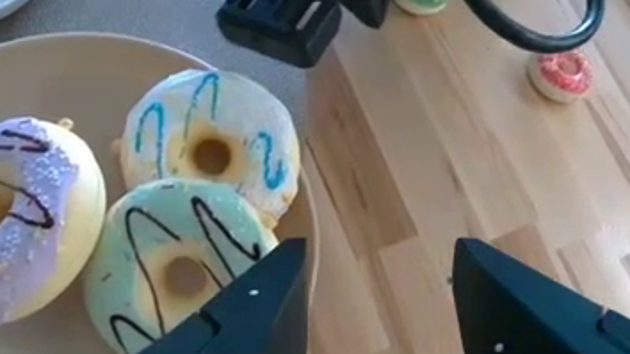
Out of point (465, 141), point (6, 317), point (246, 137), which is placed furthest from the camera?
point (465, 141)

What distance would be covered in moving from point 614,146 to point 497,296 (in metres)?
0.38

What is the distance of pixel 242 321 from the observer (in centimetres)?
7.2

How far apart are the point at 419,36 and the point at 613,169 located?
16.8 cm

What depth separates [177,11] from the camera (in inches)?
13.36

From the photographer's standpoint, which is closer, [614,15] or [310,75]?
[310,75]

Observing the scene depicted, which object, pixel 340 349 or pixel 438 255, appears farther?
pixel 438 255

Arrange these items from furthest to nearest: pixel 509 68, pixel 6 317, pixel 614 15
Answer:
pixel 614 15 > pixel 509 68 > pixel 6 317

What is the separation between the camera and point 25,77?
277mm

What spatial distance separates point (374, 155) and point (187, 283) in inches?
5.80

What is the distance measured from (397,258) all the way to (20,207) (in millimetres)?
193

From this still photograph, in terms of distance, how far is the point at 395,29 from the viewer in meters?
0.39

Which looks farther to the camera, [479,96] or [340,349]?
[479,96]

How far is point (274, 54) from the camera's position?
27.1 centimetres

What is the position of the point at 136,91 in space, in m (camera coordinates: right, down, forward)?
(-0.090, -0.043, 0.293)

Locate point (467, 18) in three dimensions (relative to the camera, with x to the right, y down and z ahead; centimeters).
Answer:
(11.1, -11.5, 41.3)

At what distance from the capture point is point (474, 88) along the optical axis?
390mm

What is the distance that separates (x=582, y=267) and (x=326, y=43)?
223 mm

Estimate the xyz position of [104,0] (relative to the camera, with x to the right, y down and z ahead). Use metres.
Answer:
(-0.119, -0.100, 0.327)

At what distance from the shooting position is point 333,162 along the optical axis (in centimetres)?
33.5

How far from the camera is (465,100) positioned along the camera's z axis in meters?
0.38

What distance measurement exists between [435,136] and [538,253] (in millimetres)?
97

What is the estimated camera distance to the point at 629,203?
395mm
